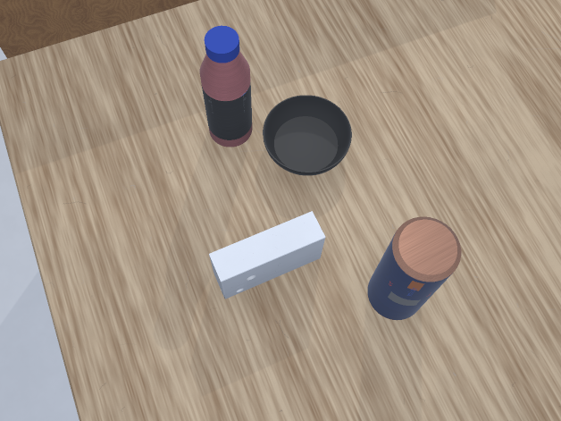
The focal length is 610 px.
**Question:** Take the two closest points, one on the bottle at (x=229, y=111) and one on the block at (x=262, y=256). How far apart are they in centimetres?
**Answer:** 12.1 centimeters

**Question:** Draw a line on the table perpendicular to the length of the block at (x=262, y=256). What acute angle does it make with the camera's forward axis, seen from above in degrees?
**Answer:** 24°

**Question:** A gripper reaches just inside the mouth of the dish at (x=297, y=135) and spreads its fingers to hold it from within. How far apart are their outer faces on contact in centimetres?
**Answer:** 8.9 centimeters

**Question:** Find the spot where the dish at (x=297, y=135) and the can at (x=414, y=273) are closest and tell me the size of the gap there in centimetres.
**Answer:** 10.9 centimeters

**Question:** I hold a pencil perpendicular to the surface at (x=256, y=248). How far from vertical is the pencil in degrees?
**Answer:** 0°

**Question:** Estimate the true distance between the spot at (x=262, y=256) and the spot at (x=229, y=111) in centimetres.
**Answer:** 14.7 centimeters

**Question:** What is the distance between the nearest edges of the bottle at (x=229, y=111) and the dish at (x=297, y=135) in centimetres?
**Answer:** 1.4 centimeters

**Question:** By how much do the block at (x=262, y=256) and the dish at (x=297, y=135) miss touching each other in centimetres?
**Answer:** 5.5 centimeters

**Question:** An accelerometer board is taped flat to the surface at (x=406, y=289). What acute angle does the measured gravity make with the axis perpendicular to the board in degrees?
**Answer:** 90°

